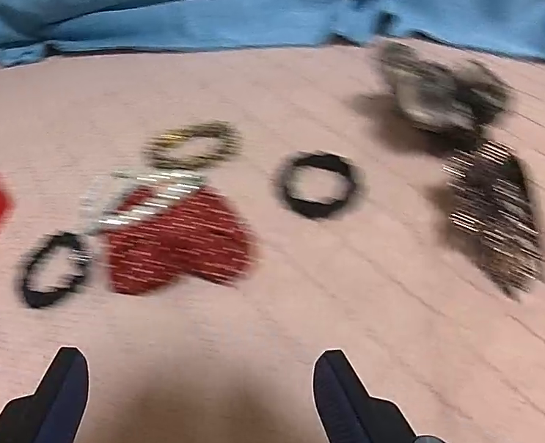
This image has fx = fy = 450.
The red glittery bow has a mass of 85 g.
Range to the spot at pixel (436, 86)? 27.6 cm
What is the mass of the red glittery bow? The red glittery bow has a mass of 85 g.
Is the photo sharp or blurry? The photo is blurry, with the objects smeared as if by motion.
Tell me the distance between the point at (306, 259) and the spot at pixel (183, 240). 7.0 cm
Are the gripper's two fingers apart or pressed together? The two fingers are apart, with a wide gap between them.
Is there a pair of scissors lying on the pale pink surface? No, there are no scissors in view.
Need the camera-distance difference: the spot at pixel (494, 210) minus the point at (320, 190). -6.8 cm
